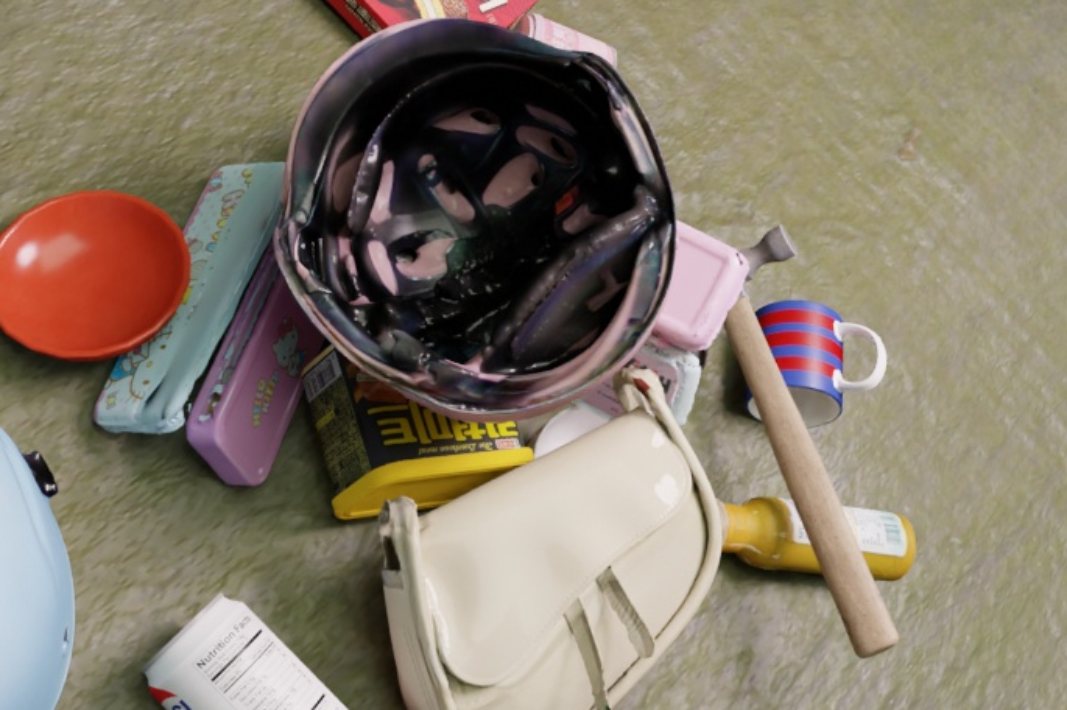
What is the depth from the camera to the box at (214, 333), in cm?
93.8
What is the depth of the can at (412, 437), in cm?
93.8
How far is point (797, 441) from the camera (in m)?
1.03
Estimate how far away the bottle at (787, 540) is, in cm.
106.5
